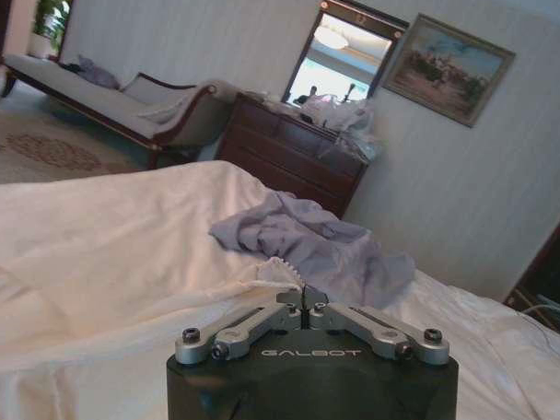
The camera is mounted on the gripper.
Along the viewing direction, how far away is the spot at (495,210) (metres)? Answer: The depth is 2.934 metres.
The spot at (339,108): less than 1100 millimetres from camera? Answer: no
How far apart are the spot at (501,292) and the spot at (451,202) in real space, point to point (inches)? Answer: ~34.8 inches
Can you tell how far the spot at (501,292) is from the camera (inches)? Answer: Close to 119.0 inches.
